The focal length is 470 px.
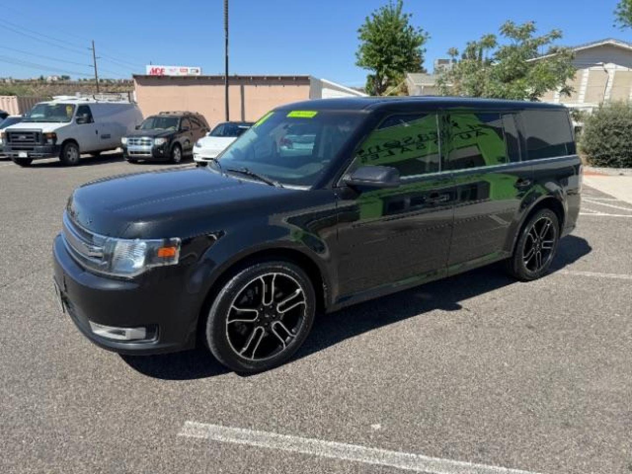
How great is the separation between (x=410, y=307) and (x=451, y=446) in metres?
1.79

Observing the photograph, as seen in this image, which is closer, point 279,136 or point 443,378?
point 443,378

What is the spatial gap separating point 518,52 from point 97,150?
1496 centimetres

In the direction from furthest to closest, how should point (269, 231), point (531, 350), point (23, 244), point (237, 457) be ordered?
point (23, 244)
point (531, 350)
point (269, 231)
point (237, 457)

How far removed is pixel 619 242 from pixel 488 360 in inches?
178

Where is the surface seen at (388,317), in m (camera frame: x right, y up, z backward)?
(0.62, -0.68, -3.98)

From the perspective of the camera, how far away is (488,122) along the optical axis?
4.23 metres

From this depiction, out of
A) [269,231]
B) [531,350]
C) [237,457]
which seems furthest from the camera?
[531,350]

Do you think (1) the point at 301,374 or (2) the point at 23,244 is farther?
(2) the point at 23,244

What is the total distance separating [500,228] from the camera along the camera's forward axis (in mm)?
4344

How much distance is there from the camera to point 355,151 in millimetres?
3338

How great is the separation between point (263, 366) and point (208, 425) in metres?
0.60

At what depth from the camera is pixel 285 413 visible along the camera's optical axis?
8.91ft

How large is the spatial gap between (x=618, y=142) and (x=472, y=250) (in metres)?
13.6

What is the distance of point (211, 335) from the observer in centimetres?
287

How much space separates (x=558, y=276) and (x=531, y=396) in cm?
260

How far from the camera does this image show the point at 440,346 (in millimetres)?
3500

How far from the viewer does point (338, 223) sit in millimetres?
3197

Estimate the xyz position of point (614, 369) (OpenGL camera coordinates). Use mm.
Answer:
(2064, -919, -3238)

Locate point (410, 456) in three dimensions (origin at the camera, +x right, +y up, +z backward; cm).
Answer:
(48, -112, -240)

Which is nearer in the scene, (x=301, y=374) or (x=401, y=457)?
(x=401, y=457)

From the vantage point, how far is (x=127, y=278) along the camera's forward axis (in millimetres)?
2602

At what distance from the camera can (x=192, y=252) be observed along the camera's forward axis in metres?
2.68
